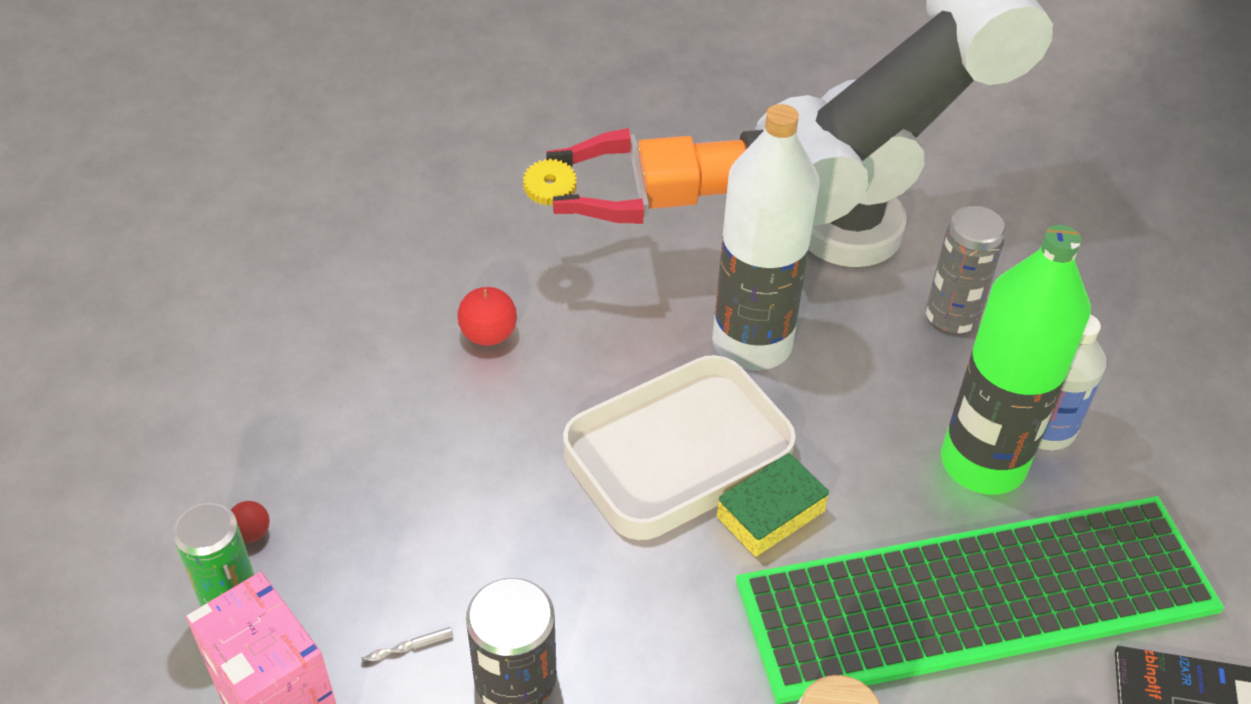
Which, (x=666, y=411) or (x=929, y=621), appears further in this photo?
(x=666, y=411)

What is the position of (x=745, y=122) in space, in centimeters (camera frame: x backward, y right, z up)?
(-175.1, 15.3, 29.2)

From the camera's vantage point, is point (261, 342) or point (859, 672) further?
point (261, 342)

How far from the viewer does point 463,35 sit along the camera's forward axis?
6.111 ft

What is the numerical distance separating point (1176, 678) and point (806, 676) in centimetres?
33.2

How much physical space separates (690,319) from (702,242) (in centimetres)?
12.3

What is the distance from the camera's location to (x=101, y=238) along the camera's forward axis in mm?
1587

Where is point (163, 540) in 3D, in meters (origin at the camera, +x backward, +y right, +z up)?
(-1.314, -0.442, -0.180)

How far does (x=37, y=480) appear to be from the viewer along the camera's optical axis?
4.454 feet

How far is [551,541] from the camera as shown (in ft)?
4.338

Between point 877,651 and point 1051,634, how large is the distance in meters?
0.163

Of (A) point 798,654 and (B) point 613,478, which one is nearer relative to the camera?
(A) point 798,654

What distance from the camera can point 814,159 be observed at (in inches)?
55.38

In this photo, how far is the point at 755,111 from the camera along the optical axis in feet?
5.794

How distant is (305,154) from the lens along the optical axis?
1692 millimetres

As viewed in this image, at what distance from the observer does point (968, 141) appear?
173.5 cm

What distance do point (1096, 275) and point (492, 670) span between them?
0.860m

